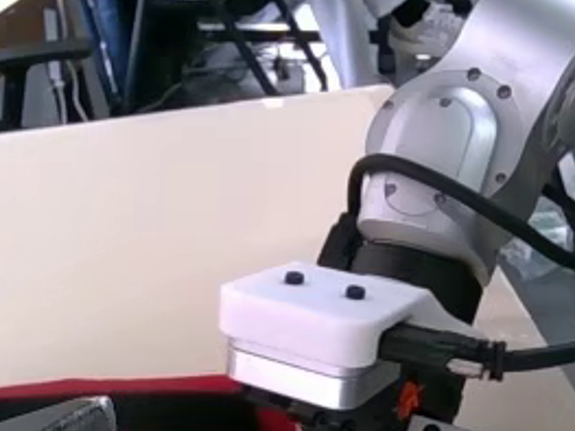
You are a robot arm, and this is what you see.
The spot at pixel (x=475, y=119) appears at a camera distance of 29 centimetres.
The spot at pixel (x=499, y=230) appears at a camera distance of 30 centimetres.
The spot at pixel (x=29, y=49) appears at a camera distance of 123 centimetres.
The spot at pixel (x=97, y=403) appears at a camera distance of 10 centimetres.
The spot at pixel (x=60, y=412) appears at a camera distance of 9 centimetres.
